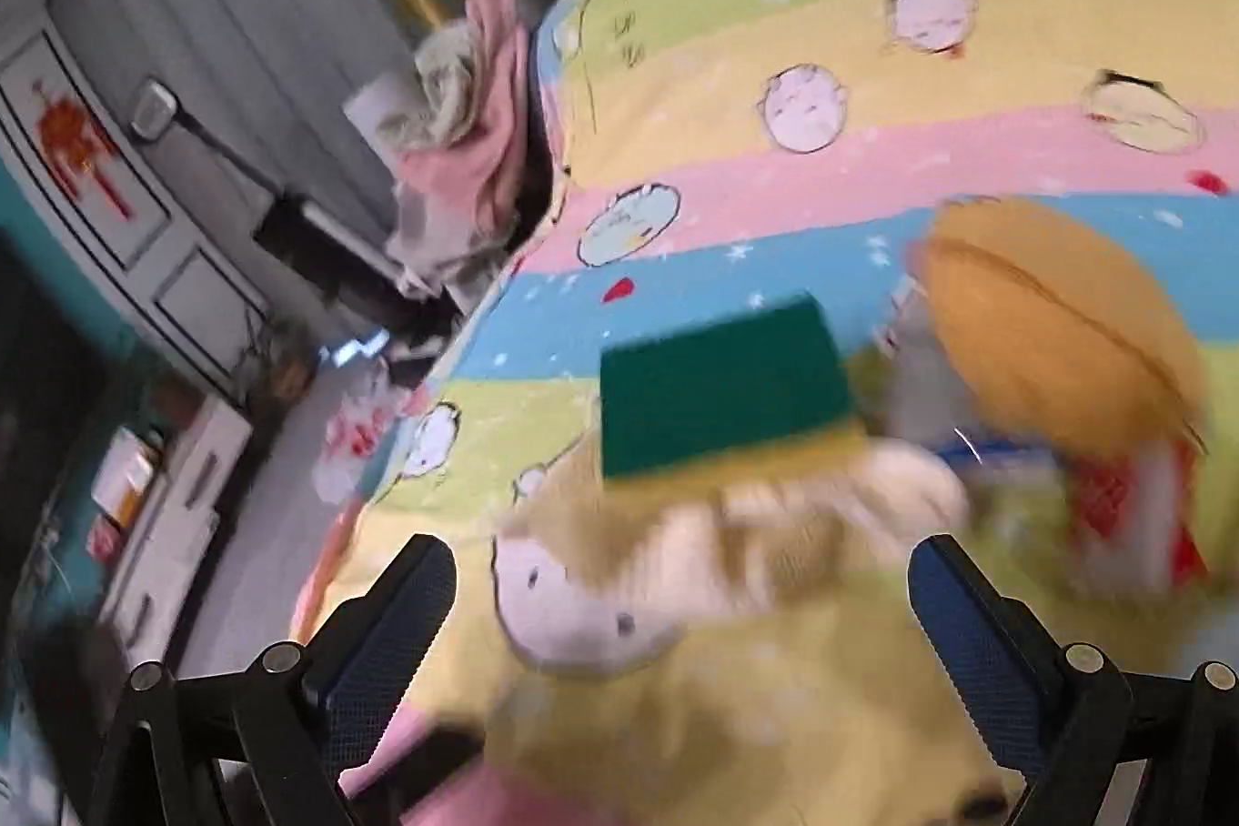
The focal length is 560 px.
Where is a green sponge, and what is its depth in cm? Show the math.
Location: (745, 398)
Edge pixels: (602, 439), (846, 376)
Size in the image = √((846 − 602)² + (439 − 376)²) = 252 px
Real size ≈ 8.7 cm
Depth = focal length × real size / size in the image = 560 × 8.7 / 252 = 19.3 cm
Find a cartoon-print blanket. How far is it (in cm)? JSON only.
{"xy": [735, 805], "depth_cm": 16.1}
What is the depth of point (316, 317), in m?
1.713
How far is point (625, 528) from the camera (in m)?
0.219
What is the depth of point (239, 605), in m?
1.178
